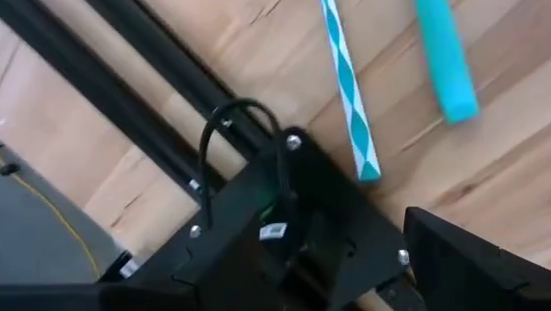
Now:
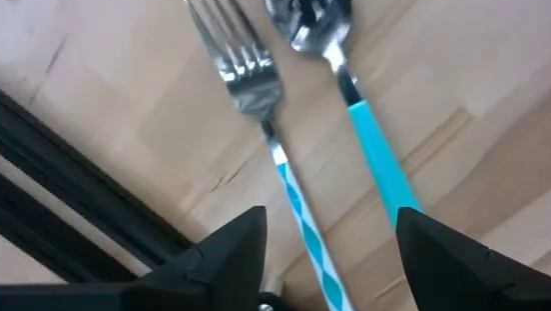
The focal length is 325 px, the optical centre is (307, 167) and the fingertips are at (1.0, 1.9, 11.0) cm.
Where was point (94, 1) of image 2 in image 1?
out of view
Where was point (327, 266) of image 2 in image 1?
[358, 105]
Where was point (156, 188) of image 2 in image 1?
[195, 24]
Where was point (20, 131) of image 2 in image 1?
out of view
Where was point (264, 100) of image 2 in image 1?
out of view
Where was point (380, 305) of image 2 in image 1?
[404, 160]
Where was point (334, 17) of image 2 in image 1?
out of view
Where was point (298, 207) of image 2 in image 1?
[336, 35]
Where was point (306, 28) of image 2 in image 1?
out of view
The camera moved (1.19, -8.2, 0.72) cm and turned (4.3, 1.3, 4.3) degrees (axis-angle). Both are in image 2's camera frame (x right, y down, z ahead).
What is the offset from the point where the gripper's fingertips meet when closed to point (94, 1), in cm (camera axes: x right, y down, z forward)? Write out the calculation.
In image 1: out of view, so can't triangulate
Estimated depth ≈ 16.3 cm
Right of the camera ≈ -10.9 cm
Down from the camera ≈ -8.5 cm
Offset = (right, down, depth) - fingertips = (-10.9, -8.5, 16.3) - (1.0, 1.9, 11.0) = (-11.9, -10.4, 5.3) cm
Would the fingertips close on that exact spot? no
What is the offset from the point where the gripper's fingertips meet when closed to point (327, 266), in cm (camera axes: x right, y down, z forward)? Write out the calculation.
In image 1: (358, 105)
Lens distortion: small
With the camera's turn undone = (358, 105) rotated by (-4.3, -1.3, -4.3) degrees = (346, 127)
Disparity in y = 127 - 266 = -139 px
Pixels from centre = 127 - 167 = -40 px
Depth = (focal length · move down - pixels from centre · move ahead) / disparity = (325 · (-8.2) - (-40) · 0.72) / (-139) = (-2665 - (-28.8)) / (-139) = -2636.2 / (-139) = 19.0 cm
Right of the camera = (x - centre x) · depth / focal length = (327 - 307) · 19.0 / 325 = 1.2 cm
Down from the camera = (y - centre y) · depth / focal length = (266 - 167) · 19.0 / 325 = 5.8 cm
Offset = (right, down, depth) - fingertips = (1.2, 5.8, 19.0) - (1.0, 1.9, 11.0) = (0.2, 3.9, 8.0) cm
Would the fingertips close on that exact spot? no
